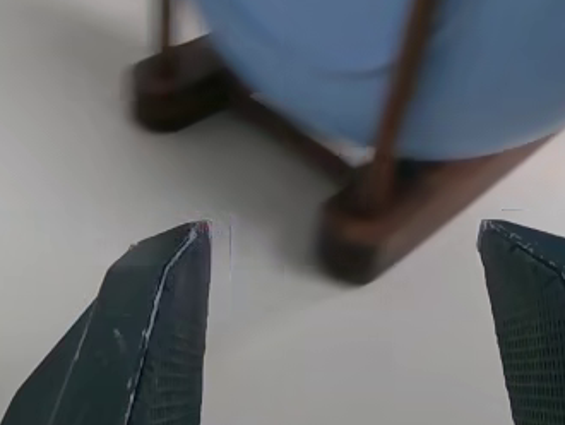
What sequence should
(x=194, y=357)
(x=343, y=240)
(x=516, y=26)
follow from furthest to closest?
(x=343, y=240) → (x=516, y=26) → (x=194, y=357)

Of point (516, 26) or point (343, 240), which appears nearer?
point (516, 26)

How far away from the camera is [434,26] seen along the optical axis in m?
0.160

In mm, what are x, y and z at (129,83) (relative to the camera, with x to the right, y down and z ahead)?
(-55, -47, 241)

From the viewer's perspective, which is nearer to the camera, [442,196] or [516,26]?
[516,26]

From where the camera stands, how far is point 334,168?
236mm

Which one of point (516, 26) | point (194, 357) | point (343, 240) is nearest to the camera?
point (194, 357)

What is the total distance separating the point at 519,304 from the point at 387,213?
115mm

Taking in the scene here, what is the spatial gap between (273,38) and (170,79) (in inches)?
2.07

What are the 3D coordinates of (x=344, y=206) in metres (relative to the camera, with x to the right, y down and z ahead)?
(0.019, -0.002, 0.205)

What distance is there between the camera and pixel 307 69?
198mm

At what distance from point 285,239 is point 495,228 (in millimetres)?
122

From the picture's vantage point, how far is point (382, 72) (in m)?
0.179

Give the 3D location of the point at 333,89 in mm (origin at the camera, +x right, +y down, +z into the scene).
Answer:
(15, -36, 195)

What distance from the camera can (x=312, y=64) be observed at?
19.6cm

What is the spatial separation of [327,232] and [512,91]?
0.068 m

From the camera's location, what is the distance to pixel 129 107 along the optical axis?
9.91 inches

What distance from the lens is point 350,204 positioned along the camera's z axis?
205mm

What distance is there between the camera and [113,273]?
79 millimetres

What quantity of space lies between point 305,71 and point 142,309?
0.456 feet

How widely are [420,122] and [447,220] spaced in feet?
0.182

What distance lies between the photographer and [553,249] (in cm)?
8.4
